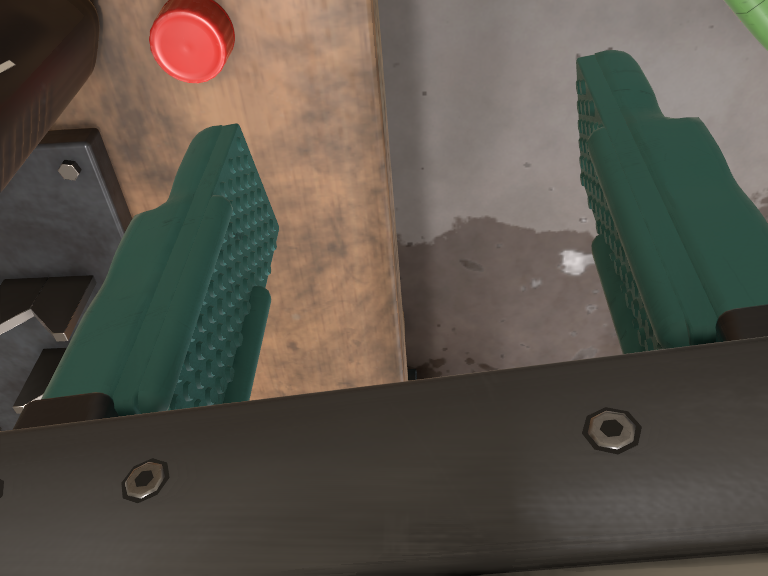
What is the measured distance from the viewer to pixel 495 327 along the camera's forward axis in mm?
1733

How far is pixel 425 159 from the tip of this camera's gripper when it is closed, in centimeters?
130.0

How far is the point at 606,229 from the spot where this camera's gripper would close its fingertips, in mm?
45

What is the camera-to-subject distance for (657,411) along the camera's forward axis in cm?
6.1

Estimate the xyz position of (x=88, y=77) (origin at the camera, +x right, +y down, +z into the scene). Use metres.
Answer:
(-0.155, -0.111, 0.373)

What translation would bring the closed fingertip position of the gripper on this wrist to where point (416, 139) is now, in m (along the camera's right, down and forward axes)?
(0.058, -0.263, 1.248)

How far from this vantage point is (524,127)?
1376 millimetres

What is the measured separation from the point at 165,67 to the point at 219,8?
41mm

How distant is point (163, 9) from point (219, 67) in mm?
37

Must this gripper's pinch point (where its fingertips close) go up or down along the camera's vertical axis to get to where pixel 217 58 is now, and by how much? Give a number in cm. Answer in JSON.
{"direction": "up", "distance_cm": 8.6}

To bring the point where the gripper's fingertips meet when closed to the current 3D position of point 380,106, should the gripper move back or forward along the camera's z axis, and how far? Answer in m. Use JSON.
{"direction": "forward", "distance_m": 0.248}

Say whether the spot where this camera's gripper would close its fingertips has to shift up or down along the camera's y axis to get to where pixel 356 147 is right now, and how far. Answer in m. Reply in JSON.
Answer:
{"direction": "up", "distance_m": 0.053}

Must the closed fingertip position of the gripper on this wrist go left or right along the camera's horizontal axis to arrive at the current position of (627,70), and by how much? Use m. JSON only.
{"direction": "right", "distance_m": 0.037}

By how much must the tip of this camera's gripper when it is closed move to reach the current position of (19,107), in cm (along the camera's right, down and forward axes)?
(-15.3, -4.3, 13.6)

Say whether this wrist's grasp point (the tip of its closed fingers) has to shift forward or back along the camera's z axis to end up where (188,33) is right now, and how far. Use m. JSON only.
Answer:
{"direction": "forward", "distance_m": 0.199}

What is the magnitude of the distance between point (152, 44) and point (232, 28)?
1.64 inches

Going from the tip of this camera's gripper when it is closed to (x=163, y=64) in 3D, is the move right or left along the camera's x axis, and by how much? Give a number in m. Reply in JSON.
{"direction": "left", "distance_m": 0.118}

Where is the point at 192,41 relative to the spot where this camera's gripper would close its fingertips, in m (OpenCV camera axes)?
(-0.101, -0.093, 0.202)

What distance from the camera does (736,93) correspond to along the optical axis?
4.331ft

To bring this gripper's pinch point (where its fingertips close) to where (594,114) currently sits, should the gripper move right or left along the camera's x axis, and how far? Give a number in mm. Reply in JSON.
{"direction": "right", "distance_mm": 30}
